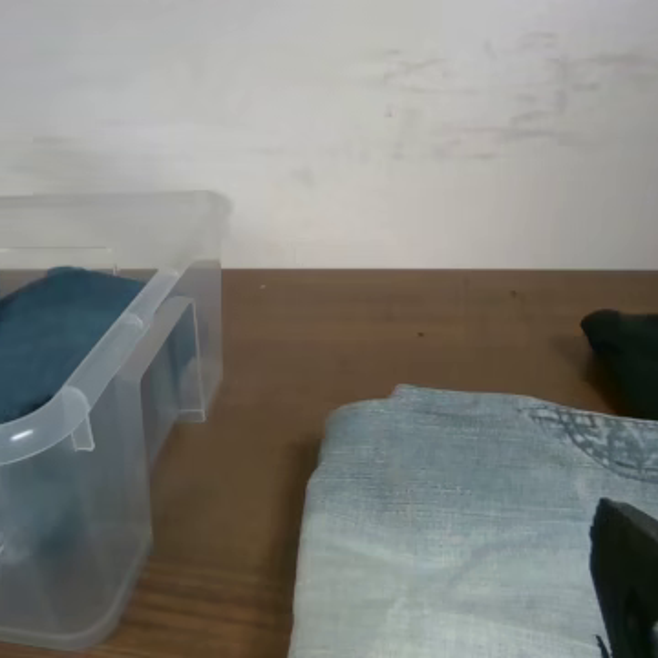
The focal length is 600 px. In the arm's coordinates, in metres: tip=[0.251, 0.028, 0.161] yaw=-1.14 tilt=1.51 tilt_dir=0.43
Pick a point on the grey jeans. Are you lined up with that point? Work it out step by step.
Grey jeans: pixel (463, 477)
Going straight down, the gripper lands: below the image
Offset right in the image ≈ 0.084 m
Offset up in the image ≈ 0.141 m
Image right, in the arm's axes = (cos(yaw), sin(yaw)) = (cos(-1.14), sin(-1.14)) = (0.418, -0.909)
Image up, in the arm's axes = (-sin(yaw), cos(yaw)) = (0.909, 0.418)
Move = offset right × image right + offset up × image up = 0.084 × (0.418, -0.909) + 0.141 × (0.909, 0.418) = (0.163, -0.017) m
Target = tip + move = (0.251, 0.028) + (0.163, -0.017) = (0.414, 0.011) m
Distance to move = √(0.163² + (-0.017)²) = 0.164 m
Lined up (within 0.02 m)? 0.164 ≥ 0.02, so no
